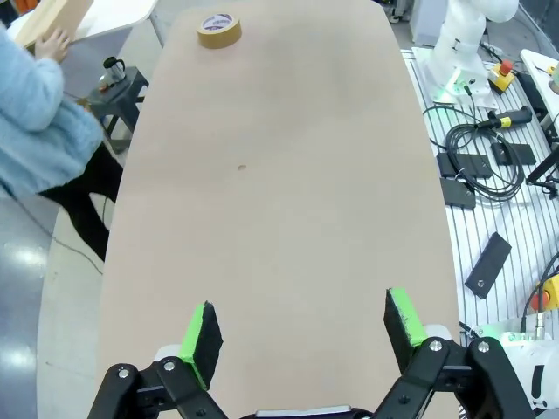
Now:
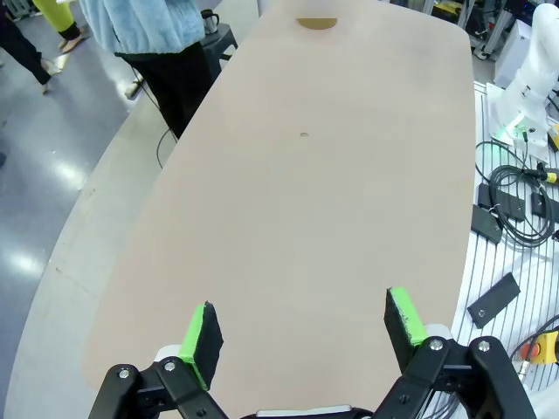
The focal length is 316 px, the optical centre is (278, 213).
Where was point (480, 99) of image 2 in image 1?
[411, 66]
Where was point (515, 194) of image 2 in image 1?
[475, 151]
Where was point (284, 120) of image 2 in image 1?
[216, 157]
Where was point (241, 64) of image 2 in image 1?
[155, 108]
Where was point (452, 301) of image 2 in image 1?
[451, 290]
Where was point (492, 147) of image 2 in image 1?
[437, 111]
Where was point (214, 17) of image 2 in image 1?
[119, 63]
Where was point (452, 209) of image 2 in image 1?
[421, 196]
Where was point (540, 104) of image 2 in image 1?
[473, 53]
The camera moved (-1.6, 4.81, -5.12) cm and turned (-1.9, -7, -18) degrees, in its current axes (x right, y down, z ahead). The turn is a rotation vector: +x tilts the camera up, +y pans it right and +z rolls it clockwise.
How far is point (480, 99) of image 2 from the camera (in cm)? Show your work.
In image 1: (411, 66)
Lens distortion: too large to triangulate
Estimated depth ≈ 79.7 cm
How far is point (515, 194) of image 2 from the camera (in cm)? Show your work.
In image 1: (475, 151)
Lens distortion: too large to triangulate
Estimated depth ≈ 67.5 cm
